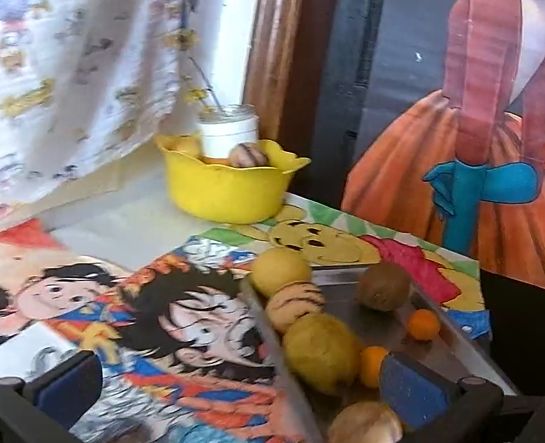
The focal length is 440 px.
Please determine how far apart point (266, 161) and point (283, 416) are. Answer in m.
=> 0.335 m
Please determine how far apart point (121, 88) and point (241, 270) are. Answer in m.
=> 0.273 m
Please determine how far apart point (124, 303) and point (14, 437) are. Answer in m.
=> 0.337 m
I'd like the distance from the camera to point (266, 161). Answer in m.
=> 0.549 m
